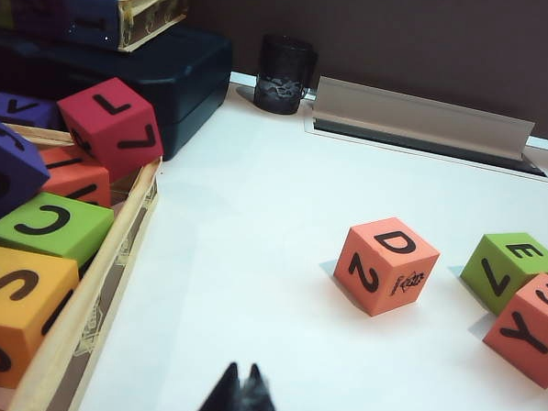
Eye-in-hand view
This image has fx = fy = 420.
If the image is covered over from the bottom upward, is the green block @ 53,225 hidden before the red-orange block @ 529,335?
No.
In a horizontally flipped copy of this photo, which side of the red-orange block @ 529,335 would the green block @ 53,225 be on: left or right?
Right.
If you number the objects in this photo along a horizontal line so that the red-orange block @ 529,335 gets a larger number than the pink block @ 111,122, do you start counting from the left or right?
Left.
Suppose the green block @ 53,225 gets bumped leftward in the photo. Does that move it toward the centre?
No.
